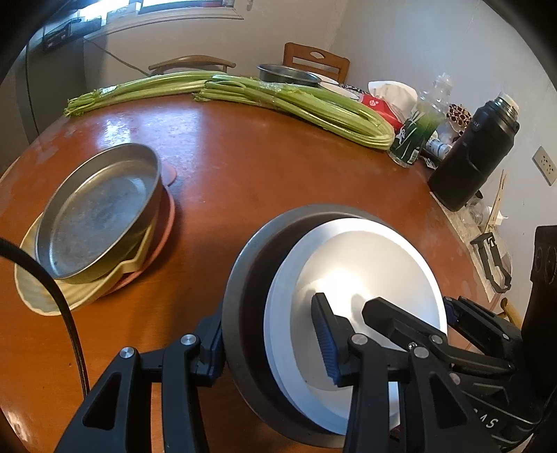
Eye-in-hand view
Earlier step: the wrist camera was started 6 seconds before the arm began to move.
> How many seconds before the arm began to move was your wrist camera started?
It was started 6 seconds before the arm began to move.
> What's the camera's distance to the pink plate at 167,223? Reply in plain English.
Seen from the camera, the pink plate at 167,223 lies at a depth of 14.4 centimetres.
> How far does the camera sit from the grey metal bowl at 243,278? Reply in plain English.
The estimated depth of the grey metal bowl at 243,278 from the camera is 9.4 centimetres.
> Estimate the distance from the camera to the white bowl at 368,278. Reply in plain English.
The white bowl at 368,278 has a depth from the camera of 12.6 centimetres.
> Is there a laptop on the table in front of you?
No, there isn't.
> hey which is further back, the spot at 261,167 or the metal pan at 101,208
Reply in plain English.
Seen from the camera, of the spot at 261,167 and the metal pan at 101,208 the further one is the spot at 261,167.
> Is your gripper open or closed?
Your gripper's black fingers are open.
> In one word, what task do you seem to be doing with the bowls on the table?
Stacking
